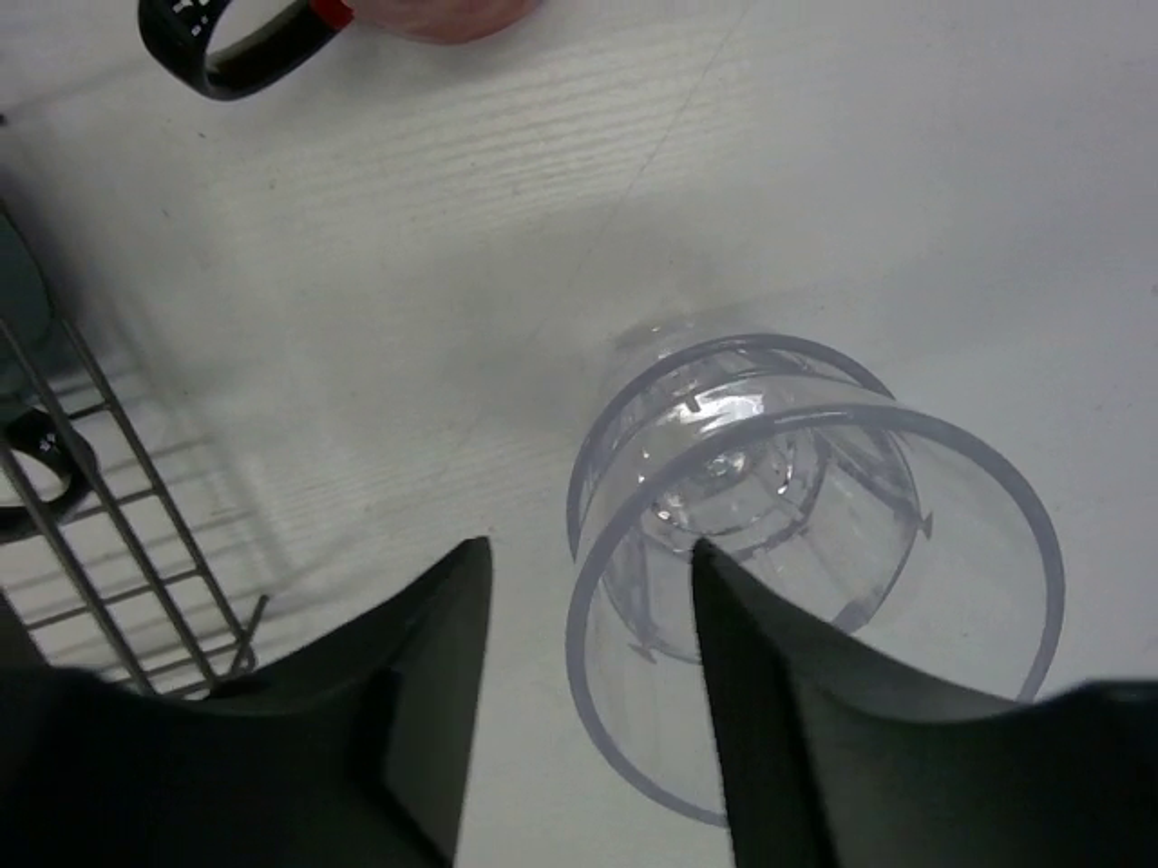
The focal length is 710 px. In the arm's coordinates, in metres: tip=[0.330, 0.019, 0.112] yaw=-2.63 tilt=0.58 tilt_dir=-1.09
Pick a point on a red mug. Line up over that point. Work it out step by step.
Red mug: at (227, 71)
Going straight down, the gripper lands at: (584, 411)
Gap right in the image ≈ -0.083 m
Gap up in the image ≈ 0.096 m
Image right, in the arm's axes = (cos(yaw), sin(yaw)) = (cos(-2.63), sin(-2.63)) = (-0.872, -0.490)
Image up, in the arm's axes = (-sin(yaw), cos(yaw)) = (0.490, -0.872)
Move = gap right · image right + gap up · image up = -0.083 · (-0.872, -0.490) + 0.096 · (0.490, -0.872) = (0.119, -0.043) m
Goal = tip + move = (0.330, 0.019) + (0.119, -0.043) = (0.449, -0.024) m
Distance to move = √(0.119² + (-0.043)²) = 0.127 m
Lined up before the move (within 0.02 m)? 0.127 ≥ 0.02, so no
